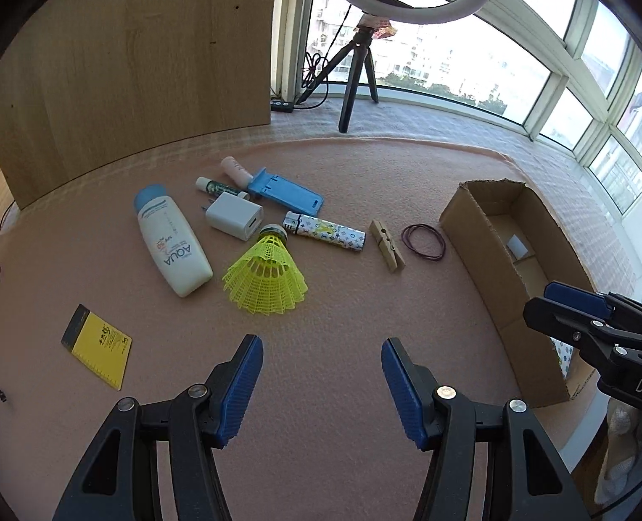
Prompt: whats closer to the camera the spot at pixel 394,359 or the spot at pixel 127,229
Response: spot at pixel 394,359

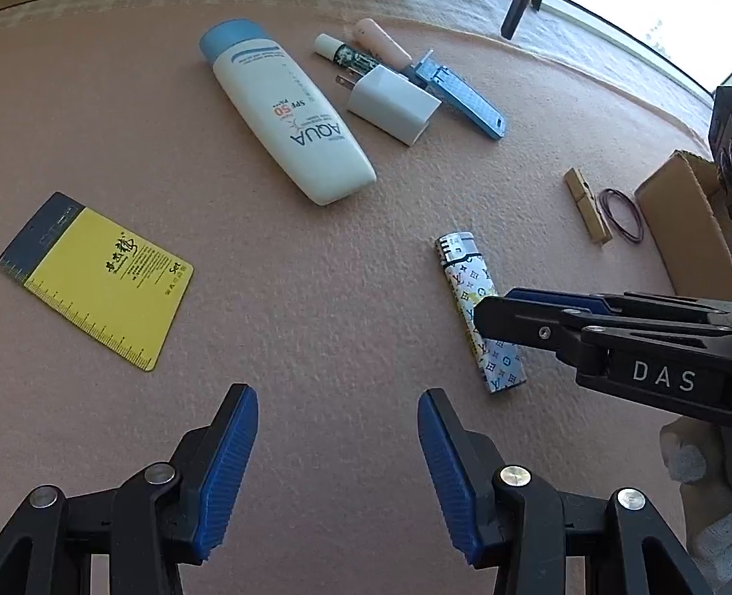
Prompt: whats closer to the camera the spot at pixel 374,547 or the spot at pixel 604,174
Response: spot at pixel 374,547

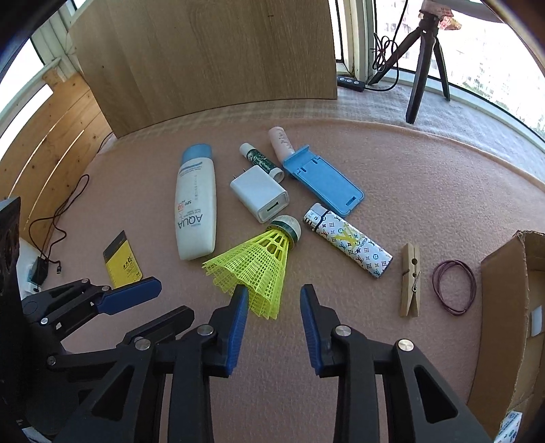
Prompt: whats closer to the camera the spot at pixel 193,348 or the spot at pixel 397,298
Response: spot at pixel 193,348

